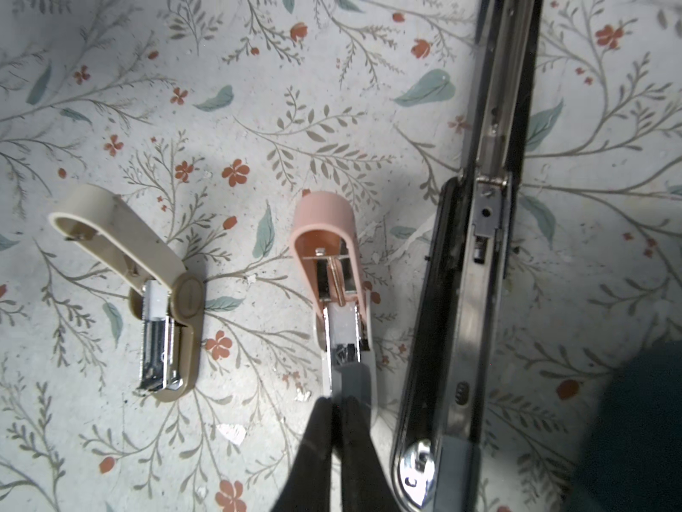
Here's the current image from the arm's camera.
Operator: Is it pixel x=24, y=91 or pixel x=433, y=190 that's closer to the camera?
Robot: Pixel x=433, y=190.
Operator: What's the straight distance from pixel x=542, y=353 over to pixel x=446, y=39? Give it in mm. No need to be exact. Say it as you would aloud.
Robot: One hundred sixty-seven millimetres.
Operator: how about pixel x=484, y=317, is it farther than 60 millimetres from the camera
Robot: Yes.
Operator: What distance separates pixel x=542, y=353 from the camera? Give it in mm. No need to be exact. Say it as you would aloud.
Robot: One hundred forty-one millimetres.
